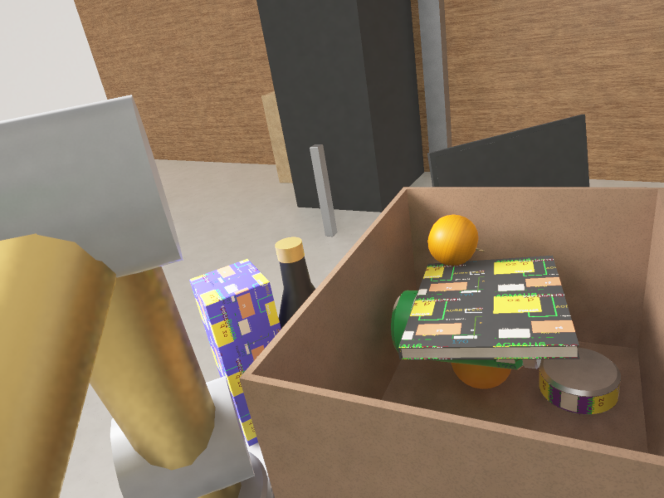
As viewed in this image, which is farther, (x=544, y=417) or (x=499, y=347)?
(x=544, y=417)

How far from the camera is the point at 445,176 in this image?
2.896 ft

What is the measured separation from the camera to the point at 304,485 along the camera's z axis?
1.319 feet

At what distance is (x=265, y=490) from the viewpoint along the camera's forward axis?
1.661ft

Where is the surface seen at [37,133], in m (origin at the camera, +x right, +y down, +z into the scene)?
(-0.143, -0.056, 0.246)

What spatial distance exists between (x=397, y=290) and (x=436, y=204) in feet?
0.412

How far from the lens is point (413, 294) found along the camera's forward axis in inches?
22.82

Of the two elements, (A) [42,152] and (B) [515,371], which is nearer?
(A) [42,152]

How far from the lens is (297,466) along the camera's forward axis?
394 millimetres

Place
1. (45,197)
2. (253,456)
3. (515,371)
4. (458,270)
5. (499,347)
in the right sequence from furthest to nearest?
1. (515,371)
2. (458,270)
3. (253,456)
4. (499,347)
5. (45,197)

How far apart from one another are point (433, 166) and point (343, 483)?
2.005 ft

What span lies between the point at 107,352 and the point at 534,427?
461mm

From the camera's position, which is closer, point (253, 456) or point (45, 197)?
point (45, 197)

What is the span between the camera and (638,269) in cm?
60.3

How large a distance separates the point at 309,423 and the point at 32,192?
9.21 inches

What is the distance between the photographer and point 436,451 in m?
0.322

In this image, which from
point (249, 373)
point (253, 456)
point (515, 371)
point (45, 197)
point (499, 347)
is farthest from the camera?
point (515, 371)

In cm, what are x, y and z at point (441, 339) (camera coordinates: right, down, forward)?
(9.7, 8.0, 44.7)

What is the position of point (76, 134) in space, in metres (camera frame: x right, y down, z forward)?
(-0.124, -0.056, 0.245)

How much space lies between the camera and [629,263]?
604 mm

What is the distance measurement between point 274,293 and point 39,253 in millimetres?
1966

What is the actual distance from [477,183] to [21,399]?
31.93 inches

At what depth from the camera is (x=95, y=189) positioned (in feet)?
0.796
